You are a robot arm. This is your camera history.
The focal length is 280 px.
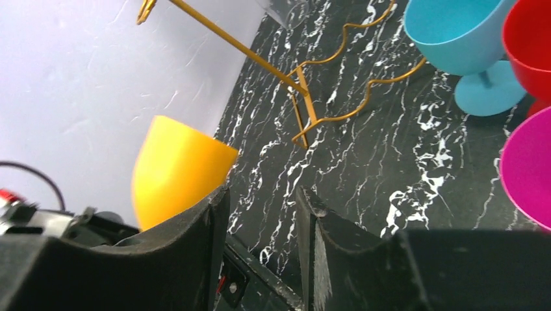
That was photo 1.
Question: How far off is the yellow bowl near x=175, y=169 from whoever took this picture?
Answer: 9.2 in

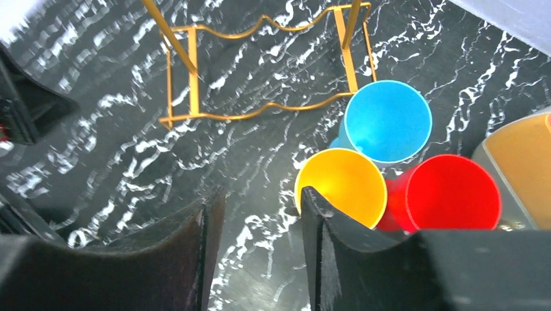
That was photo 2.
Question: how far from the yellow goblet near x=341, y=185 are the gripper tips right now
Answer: 7.6 in

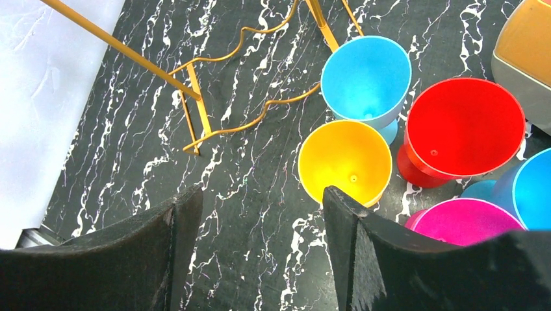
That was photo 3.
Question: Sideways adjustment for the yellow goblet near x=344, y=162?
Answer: right: 3.5 in

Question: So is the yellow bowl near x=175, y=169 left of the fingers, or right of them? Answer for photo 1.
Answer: left

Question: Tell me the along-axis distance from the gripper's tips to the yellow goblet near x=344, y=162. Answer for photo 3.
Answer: 4.8 in

